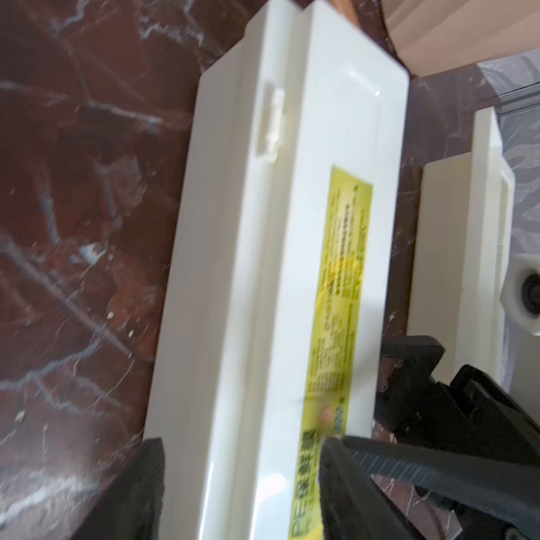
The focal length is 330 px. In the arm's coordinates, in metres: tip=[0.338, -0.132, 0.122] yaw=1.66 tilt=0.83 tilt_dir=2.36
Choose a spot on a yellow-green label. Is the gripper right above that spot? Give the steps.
Yellow-green label: pixel (350, 192)
Spot straight below the gripper: (111, 373)
Gap right in the picture ~ 0.082 m
Gap up in the picture ~ 0.087 m
Picture right, in the arm's axes = (cos(yaw), sin(yaw)) = (cos(1.66), sin(1.66)) = (-0.089, 0.996)
Picture up, in the arm's axes = (-sin(yaw), cos(yaw)) = (-0.996, -0.089)
Move = gap right * picture right + gap up * picture up = 0.082 * (-0.089, 0.996) + 0.087 * (-0.996, -0.089) = (-0.094, 0.074) m
Target = tip + move = (0.338, -0.132) + (-0.094, 0.074) = (0.244, -0.058) m
Distance to move = sqrt((-0.094)**2 + 0.074**2) = 0.120 m
Lined up (within 0.02 m)? 0.120 >= 0.02, so no
